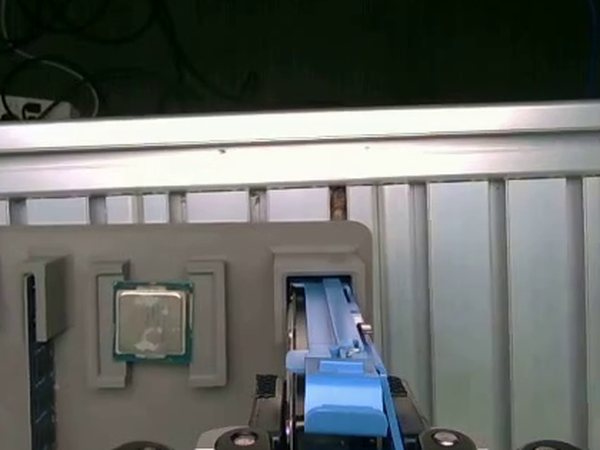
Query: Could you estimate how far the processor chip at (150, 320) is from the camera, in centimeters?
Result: 26.1cm
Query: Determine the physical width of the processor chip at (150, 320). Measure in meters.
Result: 0.036m
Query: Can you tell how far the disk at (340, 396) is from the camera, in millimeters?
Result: 125mm
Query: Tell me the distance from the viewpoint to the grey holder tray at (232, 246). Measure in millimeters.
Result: 273mm
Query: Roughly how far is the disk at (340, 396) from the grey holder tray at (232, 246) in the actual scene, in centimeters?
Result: 15.5cm
